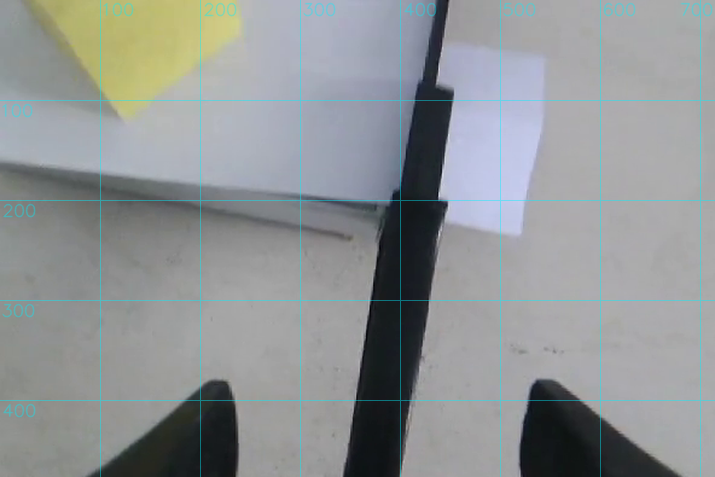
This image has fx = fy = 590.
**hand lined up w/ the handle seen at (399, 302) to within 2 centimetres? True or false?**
True.

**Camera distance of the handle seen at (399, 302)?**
19.2 centimetres.

